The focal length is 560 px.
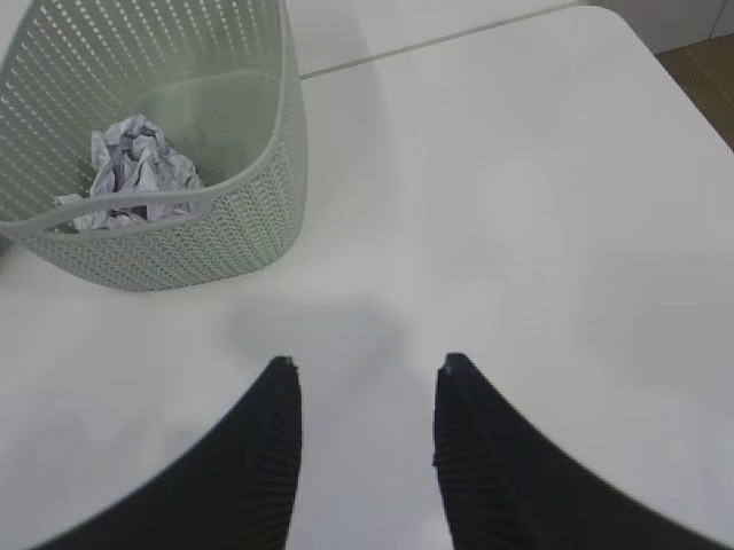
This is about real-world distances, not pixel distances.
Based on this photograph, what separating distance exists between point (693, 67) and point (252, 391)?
1.397 m

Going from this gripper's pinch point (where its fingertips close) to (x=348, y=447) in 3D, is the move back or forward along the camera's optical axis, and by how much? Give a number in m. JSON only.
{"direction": "forward", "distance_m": 0.144}

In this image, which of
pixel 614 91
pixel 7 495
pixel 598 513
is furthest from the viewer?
pixel 614 91

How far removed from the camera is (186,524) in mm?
63

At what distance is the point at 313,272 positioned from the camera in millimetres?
319

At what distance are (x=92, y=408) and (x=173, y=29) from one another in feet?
0.834

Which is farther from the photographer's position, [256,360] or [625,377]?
[256,360]

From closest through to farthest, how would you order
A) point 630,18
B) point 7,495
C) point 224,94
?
1. point 7,495
2. point 224,94
3. point 630,18

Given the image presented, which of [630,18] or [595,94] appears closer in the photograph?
[595,94]

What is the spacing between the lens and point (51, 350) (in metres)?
0.315

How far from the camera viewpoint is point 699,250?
0.294 meters

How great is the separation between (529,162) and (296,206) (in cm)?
14.3

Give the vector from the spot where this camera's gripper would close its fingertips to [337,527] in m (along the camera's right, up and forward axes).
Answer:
(-0.013, -0.095, 0.127)

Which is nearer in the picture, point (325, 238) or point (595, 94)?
point (325, 238)

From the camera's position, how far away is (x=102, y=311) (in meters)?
0.324

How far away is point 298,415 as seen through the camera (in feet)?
0.366

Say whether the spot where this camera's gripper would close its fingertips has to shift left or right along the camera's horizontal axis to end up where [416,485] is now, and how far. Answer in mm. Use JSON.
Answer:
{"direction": "right", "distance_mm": 22}

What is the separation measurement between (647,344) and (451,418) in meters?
0.208

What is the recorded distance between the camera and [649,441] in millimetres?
248

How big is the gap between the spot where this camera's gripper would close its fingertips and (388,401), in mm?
160

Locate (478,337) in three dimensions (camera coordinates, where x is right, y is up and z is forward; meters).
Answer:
(0.055, -0.043, 0.284)

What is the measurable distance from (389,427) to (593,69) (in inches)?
10.54

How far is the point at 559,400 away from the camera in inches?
10.34

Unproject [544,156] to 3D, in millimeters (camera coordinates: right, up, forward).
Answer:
(105, 58, 340)

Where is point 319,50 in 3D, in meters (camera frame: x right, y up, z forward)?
(-0.037, 0.151, 0.422)

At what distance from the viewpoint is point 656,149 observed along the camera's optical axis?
0.331 meters

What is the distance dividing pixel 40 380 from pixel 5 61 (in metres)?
0.174
